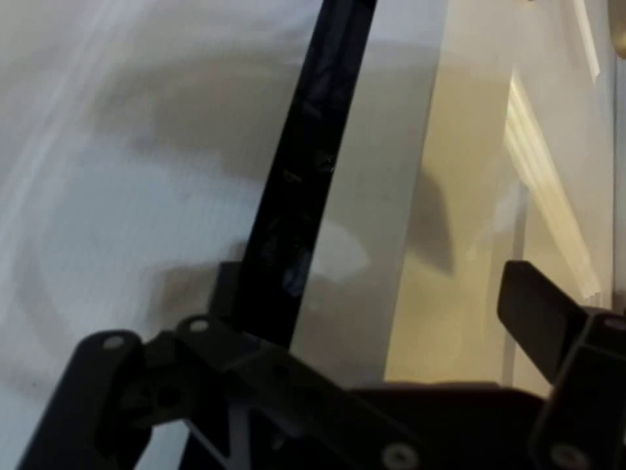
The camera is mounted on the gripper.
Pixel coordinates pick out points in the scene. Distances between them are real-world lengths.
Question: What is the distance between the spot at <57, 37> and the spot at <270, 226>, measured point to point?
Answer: roughly 102 mm

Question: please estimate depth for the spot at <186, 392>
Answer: 113 mm, roughly.

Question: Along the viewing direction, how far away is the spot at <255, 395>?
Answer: Its depth is about 86 mm.

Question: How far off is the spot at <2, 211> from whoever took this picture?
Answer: About 139 mm from the camera.

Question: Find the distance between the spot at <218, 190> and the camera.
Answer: 185 mm.

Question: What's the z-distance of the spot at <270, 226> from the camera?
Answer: Looks like 198 mm.

